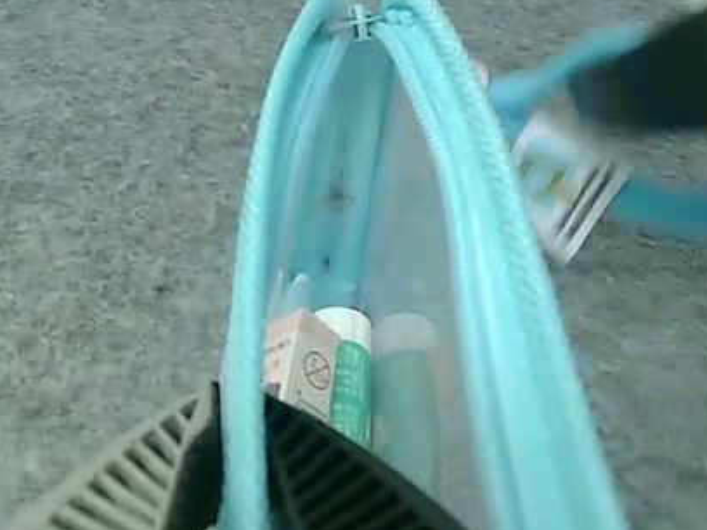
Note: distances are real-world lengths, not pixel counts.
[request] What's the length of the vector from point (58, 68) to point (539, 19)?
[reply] 11 in
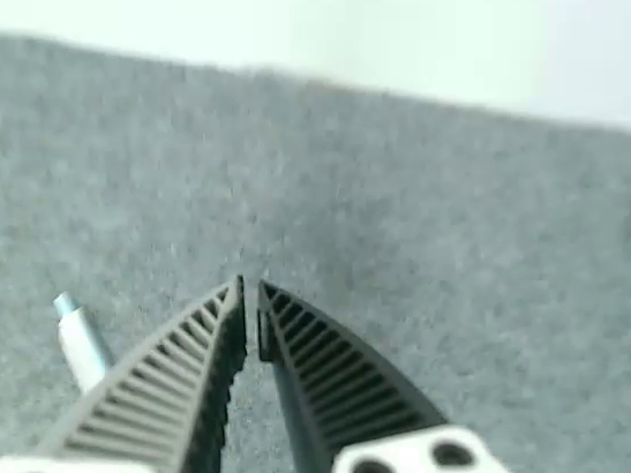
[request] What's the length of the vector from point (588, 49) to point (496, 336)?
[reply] 8 in
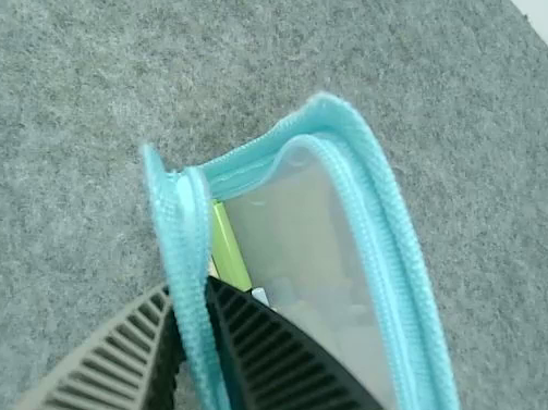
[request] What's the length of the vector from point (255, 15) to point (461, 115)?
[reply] 5 in
